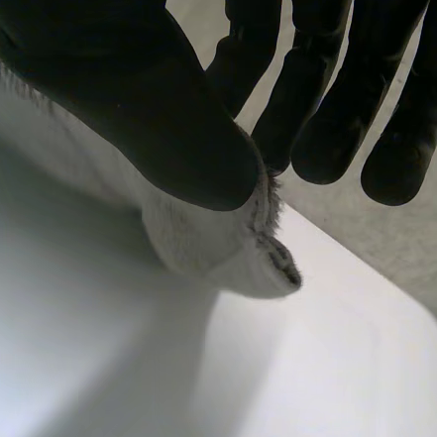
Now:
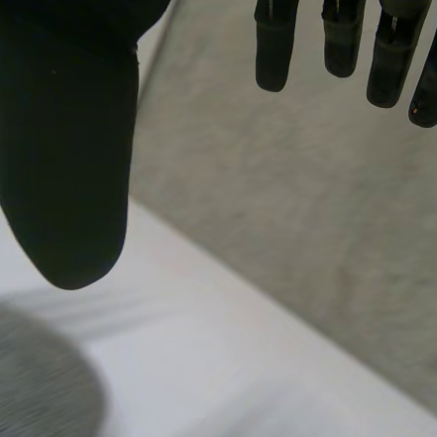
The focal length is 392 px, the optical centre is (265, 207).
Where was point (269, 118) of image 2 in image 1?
out of view
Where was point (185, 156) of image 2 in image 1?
out of view
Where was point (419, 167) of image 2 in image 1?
out of view
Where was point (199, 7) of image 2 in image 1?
out of view
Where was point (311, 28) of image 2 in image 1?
out of view
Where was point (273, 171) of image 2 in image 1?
out of view
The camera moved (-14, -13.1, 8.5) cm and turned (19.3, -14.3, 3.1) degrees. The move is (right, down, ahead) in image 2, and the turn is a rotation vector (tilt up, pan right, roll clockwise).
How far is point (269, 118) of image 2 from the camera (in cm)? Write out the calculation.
Same point in image 1: out of view, so can't triangulate
Depth ≈ 73.7 cm
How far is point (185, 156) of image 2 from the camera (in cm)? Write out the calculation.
Same point in image 1: out of view, so can't triangulate
Depth ≈ 84.1 cm
